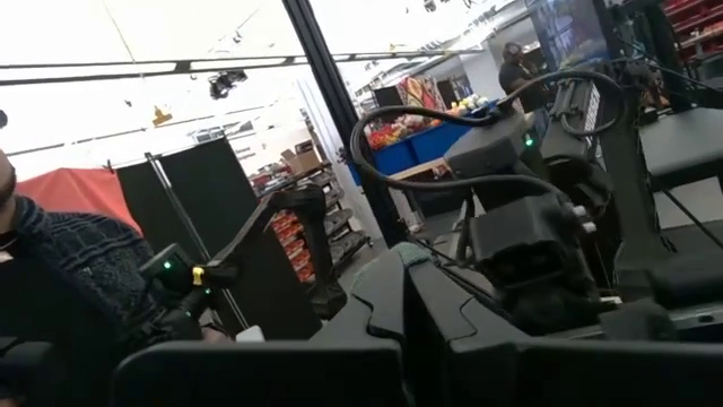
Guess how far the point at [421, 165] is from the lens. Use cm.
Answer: 212.3 cm.
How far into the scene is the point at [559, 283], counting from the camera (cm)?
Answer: 24.4 cm.
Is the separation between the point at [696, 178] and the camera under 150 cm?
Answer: Yep.
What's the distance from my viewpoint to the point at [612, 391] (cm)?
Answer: 3.4 cm.
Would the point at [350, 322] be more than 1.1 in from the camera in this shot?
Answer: Yep.
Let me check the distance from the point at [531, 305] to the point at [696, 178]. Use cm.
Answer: 87.8 cm.
